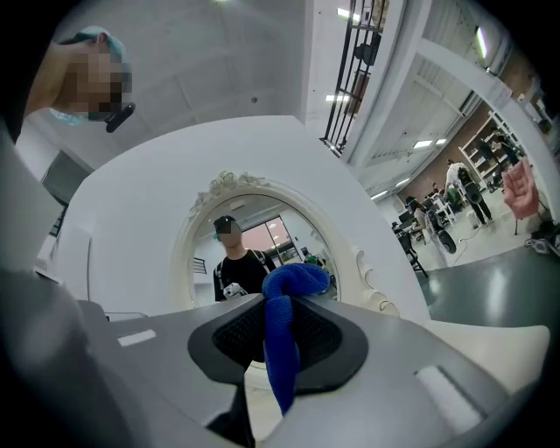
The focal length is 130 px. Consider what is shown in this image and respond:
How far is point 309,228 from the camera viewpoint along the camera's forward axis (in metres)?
0.43

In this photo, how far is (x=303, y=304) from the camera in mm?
85

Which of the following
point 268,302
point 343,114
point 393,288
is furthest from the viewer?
point 343,114

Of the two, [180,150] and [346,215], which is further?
[180,150]

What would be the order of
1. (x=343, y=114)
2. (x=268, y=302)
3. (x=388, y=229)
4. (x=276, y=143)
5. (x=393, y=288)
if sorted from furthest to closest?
(x=343, y=114) > (x=276, y=143) > (x=388, y=229) > (x=393, y=288) > (x=268, y=302)

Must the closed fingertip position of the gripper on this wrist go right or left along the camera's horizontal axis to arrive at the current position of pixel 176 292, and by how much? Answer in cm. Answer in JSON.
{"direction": "left", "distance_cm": 30.5}

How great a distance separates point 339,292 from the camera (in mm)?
341

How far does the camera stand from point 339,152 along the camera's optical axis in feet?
9.23

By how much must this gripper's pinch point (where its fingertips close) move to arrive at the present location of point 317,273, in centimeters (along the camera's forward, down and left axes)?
(0.1, -1.3, -3.9)

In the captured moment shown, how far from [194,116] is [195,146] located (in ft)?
13.07

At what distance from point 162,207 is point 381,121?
282.9 cm

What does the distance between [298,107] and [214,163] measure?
4.27 metres

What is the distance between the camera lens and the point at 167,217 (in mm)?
440

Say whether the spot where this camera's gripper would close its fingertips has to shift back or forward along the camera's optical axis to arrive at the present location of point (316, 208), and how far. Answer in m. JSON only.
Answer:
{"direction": "forward", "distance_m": 0.292}

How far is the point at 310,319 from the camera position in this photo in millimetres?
76

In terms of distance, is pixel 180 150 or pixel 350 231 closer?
pixel 350 231

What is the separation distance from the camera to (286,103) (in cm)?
316.1

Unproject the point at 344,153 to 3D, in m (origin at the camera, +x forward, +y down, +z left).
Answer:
(2.519, -1.613, -1.424)

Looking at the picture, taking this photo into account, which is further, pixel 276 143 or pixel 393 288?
pixel 276 143

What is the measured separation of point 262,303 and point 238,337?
0.03 meters

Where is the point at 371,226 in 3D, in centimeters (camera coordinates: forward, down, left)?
(41.6, -0.3, -32.7)

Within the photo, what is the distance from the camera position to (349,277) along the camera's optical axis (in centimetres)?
33.5

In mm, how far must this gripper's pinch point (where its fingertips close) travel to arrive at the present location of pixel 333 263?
321

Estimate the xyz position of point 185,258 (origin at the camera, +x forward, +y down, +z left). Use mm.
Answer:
(377, 104, 308)

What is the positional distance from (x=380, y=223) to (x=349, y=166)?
285.5 cm

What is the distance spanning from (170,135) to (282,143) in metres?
0.93

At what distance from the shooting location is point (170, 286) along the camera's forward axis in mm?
348
